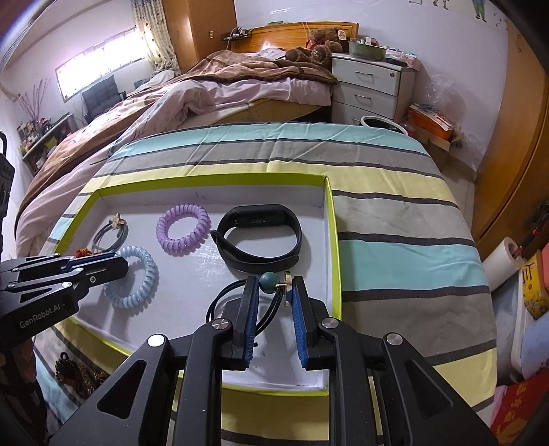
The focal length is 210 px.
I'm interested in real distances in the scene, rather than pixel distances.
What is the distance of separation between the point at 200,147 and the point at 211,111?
0.575m

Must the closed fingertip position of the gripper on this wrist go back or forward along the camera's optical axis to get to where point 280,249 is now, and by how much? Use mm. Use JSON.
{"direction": "forward", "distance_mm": 30}

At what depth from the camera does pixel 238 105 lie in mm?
759

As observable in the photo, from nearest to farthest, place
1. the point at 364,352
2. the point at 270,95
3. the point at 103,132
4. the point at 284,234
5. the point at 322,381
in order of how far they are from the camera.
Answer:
the point at 364,352
the point at 322,381
the point at 284,234
the point at 103,132
the point at 270,95

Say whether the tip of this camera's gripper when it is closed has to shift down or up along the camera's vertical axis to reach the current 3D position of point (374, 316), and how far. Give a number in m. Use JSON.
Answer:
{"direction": "down", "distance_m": 0.020}

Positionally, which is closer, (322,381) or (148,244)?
(322,381)

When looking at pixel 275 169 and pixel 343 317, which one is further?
pixel 275 169

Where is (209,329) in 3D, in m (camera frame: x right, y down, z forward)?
(-0.025, 0.038, 0.072)

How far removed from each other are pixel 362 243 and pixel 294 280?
0.244 ft

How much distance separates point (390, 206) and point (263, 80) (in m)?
0.946

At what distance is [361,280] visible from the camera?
136mm

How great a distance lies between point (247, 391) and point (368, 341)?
0.058 meters

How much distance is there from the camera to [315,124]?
28.7 cm

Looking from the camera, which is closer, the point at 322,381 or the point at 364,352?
the point at 364,352

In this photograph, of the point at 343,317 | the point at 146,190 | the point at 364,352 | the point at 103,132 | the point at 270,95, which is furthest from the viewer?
the point at 270,95

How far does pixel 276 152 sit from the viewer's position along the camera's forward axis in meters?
0.247

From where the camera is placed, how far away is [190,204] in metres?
0.188

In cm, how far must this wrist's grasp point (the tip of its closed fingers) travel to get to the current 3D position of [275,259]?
1.9

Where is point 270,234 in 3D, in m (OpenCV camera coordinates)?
(-0.002, 0.003, 0.168)

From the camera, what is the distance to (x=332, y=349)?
6.8 cm

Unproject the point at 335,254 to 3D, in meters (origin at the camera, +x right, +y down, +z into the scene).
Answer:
(0.036, 0.014, 0.118)

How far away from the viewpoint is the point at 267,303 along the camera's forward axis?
133 millimetres

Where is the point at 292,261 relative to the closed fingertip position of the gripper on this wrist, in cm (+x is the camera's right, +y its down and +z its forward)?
(1.2, -1.5, 1.4)

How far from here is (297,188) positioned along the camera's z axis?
0.559ft

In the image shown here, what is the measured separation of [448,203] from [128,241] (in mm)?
341

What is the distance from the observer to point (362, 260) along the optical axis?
0.146 meters

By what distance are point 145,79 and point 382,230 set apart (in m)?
3.059
